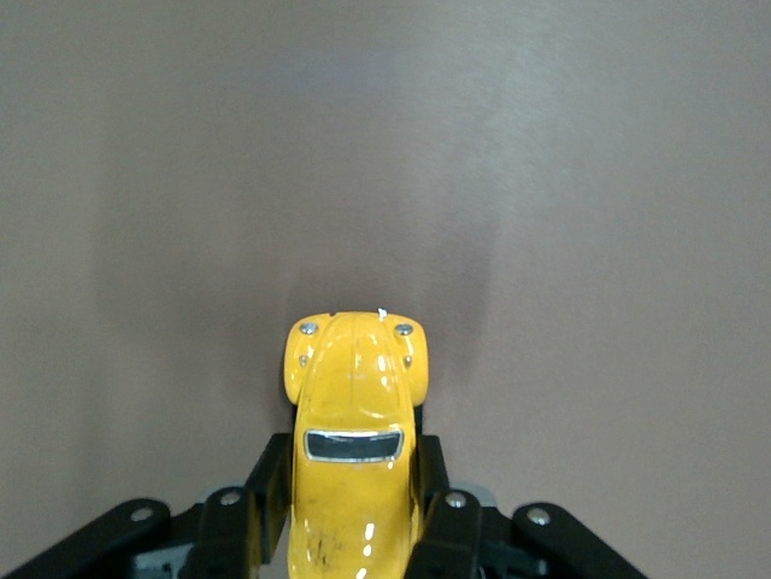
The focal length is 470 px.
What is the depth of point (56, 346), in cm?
15.7
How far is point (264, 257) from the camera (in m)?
0.157
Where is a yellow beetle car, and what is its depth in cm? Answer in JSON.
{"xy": [354, 364], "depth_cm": 13.4}
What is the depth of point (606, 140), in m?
0.158
